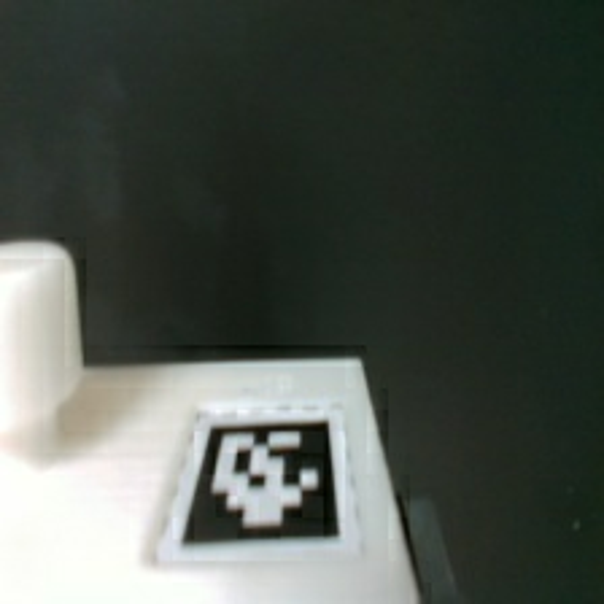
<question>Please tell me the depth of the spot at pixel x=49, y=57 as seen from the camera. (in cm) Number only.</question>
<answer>13.1</answer>
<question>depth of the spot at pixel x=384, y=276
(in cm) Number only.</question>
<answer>14.8</answer>
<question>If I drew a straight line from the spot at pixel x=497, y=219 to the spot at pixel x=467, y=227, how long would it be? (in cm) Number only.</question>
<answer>1.0</answer>
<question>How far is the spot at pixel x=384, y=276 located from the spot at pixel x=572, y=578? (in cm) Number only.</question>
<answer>11.1</answer>
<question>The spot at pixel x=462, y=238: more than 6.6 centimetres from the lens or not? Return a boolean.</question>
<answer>true</answer>
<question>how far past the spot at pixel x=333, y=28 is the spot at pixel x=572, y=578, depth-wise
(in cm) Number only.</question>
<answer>4.3</answer>
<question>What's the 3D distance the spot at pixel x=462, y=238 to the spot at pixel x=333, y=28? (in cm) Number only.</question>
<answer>5.9</answer>
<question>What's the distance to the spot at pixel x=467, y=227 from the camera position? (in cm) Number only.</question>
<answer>14.6</answer>
